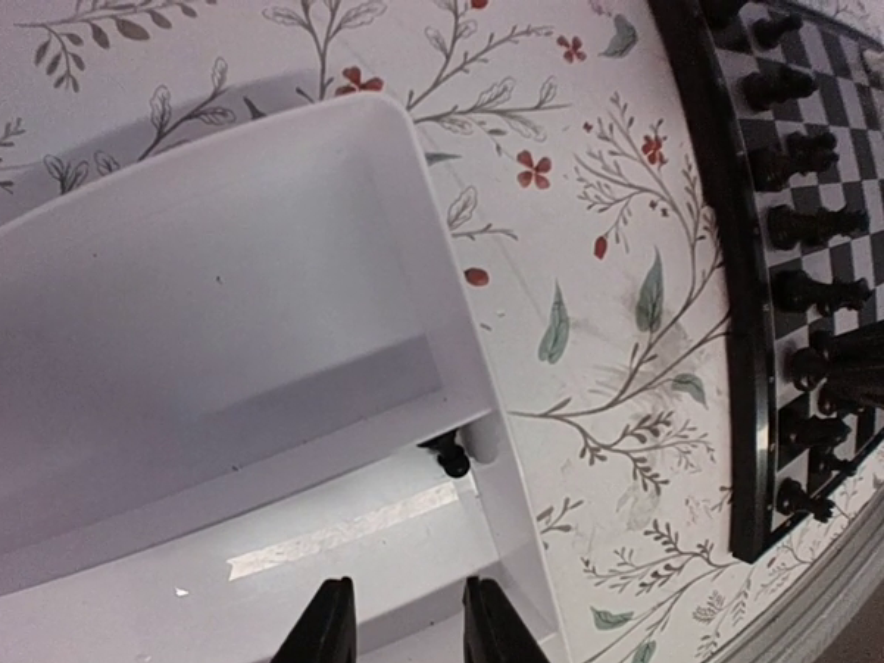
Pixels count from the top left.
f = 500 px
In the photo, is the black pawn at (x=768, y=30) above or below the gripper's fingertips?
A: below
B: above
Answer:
B: above
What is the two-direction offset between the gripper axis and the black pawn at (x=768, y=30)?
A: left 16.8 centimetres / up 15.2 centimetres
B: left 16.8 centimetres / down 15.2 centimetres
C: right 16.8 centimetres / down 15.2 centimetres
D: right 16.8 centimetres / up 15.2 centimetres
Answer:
D: right 16.8 centimetres / up 15.2 centimetres
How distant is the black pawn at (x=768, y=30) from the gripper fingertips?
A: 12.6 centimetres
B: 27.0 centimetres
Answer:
B: 27.0 centimetres
